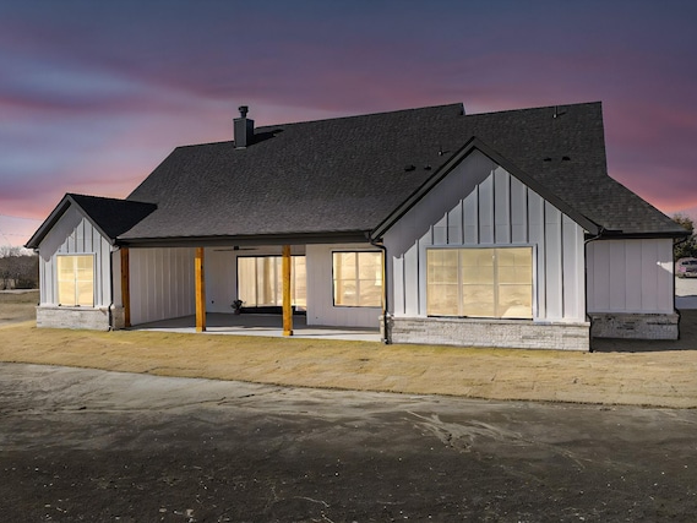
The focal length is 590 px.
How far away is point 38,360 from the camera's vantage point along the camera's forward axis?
14.6 meters

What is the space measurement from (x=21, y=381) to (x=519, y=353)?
1128cm

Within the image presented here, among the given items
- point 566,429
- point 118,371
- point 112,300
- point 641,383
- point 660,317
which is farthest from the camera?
point 112,300

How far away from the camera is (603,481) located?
625 cm

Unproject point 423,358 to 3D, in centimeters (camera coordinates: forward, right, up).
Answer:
(1399, 178, -231)

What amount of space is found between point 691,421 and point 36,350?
15.6 metres

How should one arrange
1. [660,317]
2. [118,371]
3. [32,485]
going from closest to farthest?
1. [32,485]
2. [118,371]
3. [660,317]

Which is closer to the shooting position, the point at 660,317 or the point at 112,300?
the point at 660,317

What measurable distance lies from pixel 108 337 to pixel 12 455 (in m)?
11.3

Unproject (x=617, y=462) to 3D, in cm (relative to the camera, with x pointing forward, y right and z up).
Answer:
(684, 314, -234)

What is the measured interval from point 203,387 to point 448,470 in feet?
20.4

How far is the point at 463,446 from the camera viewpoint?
295 inches

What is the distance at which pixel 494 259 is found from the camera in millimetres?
15114

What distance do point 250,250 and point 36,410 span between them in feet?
44.2

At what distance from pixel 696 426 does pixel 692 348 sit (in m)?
7.86

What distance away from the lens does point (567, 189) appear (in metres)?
17.5

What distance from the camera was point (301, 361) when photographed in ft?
45.4

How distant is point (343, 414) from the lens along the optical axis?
9227mm

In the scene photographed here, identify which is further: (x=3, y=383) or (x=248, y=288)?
(x=248, y=288)

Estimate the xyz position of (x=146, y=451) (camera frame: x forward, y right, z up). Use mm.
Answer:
(7533, -2607, -2448)

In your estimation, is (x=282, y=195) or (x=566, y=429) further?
(x=282, y=195)

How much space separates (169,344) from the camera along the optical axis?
661 inches

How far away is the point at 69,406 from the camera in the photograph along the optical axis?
10.1 m
